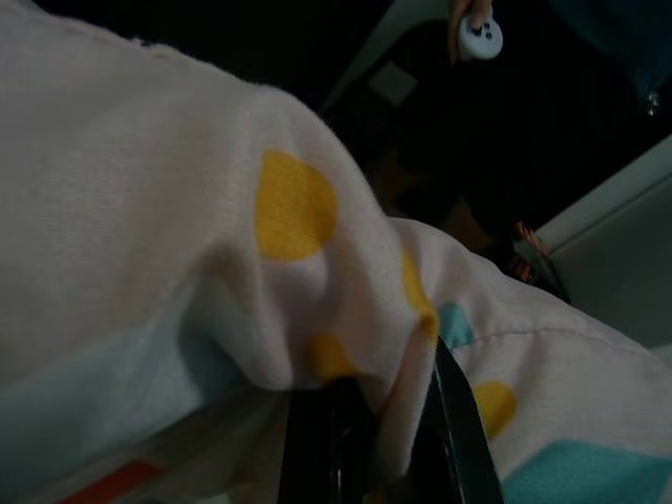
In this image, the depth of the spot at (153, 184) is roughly 0.062 metres.
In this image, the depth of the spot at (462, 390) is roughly 0.072 metres.
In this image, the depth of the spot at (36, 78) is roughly 0.069 metres.
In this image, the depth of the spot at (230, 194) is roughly 0.061 metres.
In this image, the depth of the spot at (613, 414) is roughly 0.102 metres.
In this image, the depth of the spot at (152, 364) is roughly 0.063 metres.
